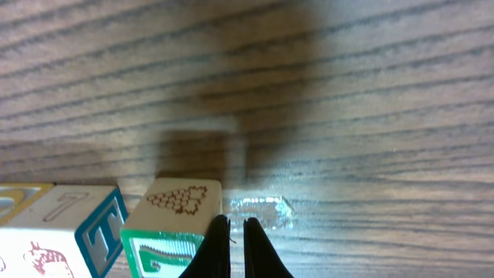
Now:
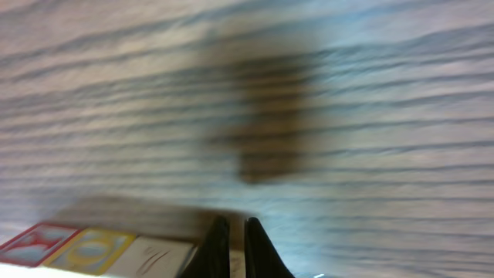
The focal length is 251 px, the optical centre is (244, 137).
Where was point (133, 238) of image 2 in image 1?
[49, 187]
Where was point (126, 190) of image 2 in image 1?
[25, 135]
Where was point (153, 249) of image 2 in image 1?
[69, 195]
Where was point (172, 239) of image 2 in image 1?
[93, 183]
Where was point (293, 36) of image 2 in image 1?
out of view
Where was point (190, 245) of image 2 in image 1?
[112, 188]
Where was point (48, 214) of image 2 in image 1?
out of view
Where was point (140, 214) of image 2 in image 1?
[51, 160]
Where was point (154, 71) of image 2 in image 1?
out of view
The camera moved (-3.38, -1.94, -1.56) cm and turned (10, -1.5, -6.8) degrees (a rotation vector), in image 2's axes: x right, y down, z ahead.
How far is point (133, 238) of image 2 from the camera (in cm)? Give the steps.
Match in image 1: (49, 187)
Lens distortion: small
With the camera's turn undone = (49, 187) rotated by (-10, 1.5, 6.8) degrees = (44, 209)
Disparity in x = 44 - 133 = -89 px
Pixels from centre = 44 - 244 = -200 px
Depth = (focal length · move right - pixels from centre · move ahead) / disparity = (251 · (-3.38) - (-200) · (-1.56)) / (-89) = (-848.38 - 312) / (-89) = -1160.38 / (-89) = 13.0 cm
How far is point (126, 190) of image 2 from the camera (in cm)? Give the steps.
Match in image 1: (25, 135)
Lens distortion: small
With the camera's turn undone = (25, 135) rotated by (-10, 1.5, 6.8) degrees = (34, 153)
Disparity in x = 34 - 126 = -92 px
Pixels from centre = 34 - 244 = -210 px
Depth = (focal length · move right - pixels from centre · move ahead) / disparity = (251 · (-3.38) - (-210) · (-1.56)) / (-92) = (-848.38 - 327.6) / (-92) = -1175.98 / (-92) = 12.8 cm
